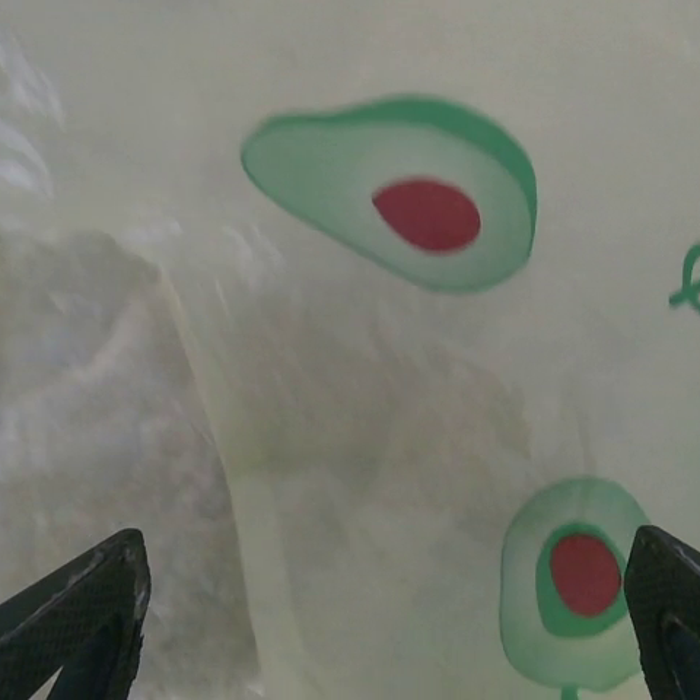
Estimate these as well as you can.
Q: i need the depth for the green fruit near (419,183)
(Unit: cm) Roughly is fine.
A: 11 cm
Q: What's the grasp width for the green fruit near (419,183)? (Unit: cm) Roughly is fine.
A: 4 cm
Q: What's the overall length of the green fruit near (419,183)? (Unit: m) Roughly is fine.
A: 0.05 m
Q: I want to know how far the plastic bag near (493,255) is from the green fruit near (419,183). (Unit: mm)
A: 22 mm
